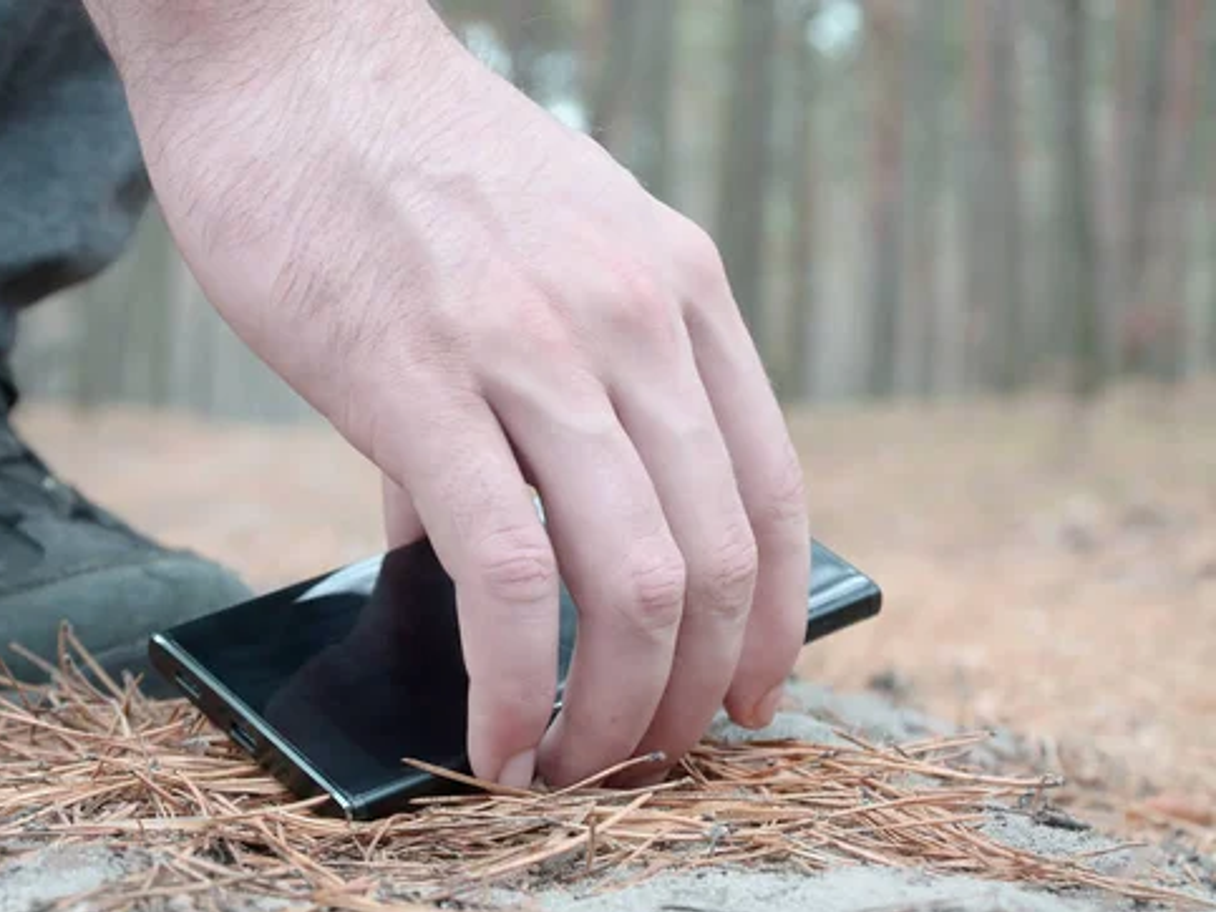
If you measured from the camera, how much farther would pixel x=84, y=86 be than pixel x=504, y=220 (cm)? Number only.
19
What depth does the camera see the black smartphone at x=378, y=671 at (cm)? Number only.
39
Pixel x=419, y=283 — depth (cm)? Number only.
34
How far does the camera sit from pixel x=26, y=517 (cm)? Number only.
47
What's the 3D distance the black smartphone at x=378, y=671 to pixel x=504, y=220 (cm)? Number only.
9
